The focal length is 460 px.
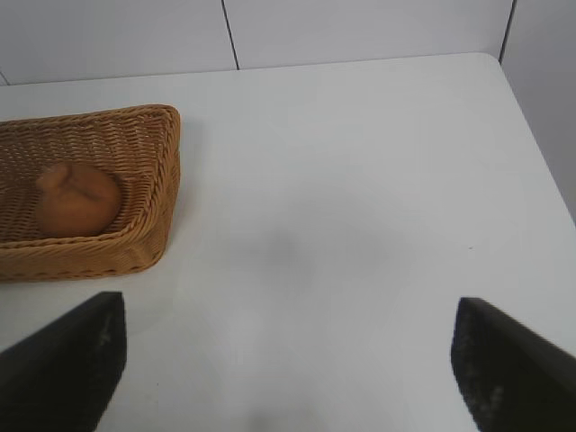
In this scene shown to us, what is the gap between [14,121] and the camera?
0.51 meters

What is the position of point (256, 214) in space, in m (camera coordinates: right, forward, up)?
(-0.037, 0.486, -0.009)

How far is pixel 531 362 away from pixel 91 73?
0.75 meters

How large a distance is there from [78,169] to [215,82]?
0.28 meters

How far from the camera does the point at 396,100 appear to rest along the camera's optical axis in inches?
23.95

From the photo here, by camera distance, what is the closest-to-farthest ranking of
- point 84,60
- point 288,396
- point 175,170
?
point 288,396 < point 175,170 < point 84,60

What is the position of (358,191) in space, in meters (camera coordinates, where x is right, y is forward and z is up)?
(0.073, 0.497, 0.016)

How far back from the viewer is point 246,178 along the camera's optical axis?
0.53 m

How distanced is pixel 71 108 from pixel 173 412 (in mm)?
488

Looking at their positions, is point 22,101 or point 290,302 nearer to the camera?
point 290,302

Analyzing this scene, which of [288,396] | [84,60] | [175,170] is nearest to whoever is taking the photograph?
[288,396]

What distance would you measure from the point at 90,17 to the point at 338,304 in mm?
527

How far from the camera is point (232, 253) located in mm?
452

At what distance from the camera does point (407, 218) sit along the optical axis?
18.33 inches

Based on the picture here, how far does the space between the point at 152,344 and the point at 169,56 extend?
1.469 feet

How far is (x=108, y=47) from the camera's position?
2.212 ft

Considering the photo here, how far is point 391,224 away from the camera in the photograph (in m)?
0.46

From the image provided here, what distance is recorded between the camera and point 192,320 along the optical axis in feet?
1.33

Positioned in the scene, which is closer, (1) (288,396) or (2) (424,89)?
(1) (288,396)

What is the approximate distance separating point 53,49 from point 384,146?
502 mm

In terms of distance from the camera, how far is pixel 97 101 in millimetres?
675

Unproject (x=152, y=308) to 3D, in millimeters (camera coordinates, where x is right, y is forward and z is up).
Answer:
(-124, 417, -92)

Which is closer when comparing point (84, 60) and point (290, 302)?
point (290, 302)
